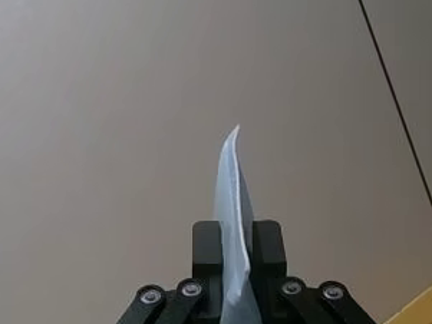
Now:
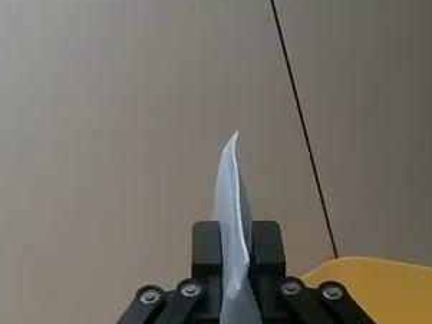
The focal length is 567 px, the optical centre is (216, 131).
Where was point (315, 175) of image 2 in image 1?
[425, 187]
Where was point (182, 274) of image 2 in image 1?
hidden
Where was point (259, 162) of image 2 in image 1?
[369, 179]
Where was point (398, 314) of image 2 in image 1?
out of view
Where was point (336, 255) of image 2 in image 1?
out of view
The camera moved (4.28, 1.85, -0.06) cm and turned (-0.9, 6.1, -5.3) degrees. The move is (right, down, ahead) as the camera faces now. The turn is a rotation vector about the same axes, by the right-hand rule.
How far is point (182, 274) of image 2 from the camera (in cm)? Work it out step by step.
Match in image 1: hidden, so can't triangulate
Estimated depth: about 51.4 cm
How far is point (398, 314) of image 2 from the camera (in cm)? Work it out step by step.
Match in image 1: out of view, so can't triangulate
Estimated depth: about 57.9 cm
